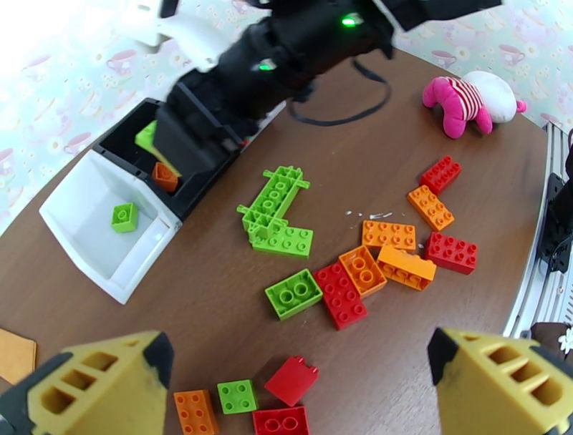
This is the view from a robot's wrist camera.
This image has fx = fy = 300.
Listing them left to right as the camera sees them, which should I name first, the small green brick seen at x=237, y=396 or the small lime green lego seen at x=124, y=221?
the small lime green lego
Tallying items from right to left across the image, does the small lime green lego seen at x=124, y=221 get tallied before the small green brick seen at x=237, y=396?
no
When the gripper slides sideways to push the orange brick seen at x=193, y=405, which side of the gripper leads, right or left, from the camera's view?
left
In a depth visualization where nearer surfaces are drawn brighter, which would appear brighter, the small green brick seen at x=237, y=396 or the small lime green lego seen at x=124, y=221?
the small green brick
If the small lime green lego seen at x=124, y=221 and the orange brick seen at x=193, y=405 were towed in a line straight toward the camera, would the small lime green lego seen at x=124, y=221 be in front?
no
